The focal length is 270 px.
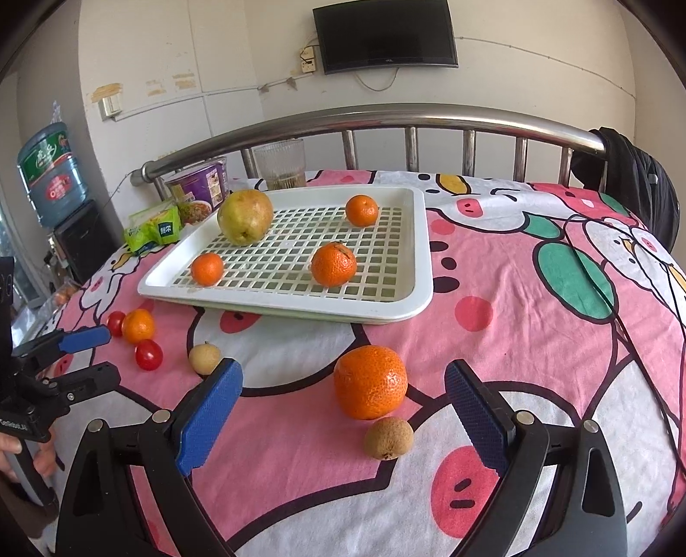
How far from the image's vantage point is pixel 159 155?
827 mm

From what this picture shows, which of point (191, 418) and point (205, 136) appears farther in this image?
point (205, 136)

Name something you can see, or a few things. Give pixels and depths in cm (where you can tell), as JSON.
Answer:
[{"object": "dark jacket", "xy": [637, 180]}, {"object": "pink cartoon sheet", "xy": [537, 344], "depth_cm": 16.6}]

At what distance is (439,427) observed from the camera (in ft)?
0.446

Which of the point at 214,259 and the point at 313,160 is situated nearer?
the point at 214,259

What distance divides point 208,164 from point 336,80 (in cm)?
130.6

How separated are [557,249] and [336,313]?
0.972 feet

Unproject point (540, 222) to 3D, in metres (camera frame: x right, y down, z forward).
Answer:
(0.296, -0.087, 0.313)

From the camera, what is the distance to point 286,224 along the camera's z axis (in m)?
0.354

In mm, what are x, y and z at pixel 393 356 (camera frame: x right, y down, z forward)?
(28, 44, 143)

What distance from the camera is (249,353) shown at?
200mm

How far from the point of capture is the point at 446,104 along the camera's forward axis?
1.494ft

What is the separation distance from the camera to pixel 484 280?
234 millimetres

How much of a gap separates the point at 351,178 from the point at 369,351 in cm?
43.9

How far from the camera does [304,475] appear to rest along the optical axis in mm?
122

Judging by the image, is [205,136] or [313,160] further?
[313,160]

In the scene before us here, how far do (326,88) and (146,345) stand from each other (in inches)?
64.84

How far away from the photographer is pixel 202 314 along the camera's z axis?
0.246 m
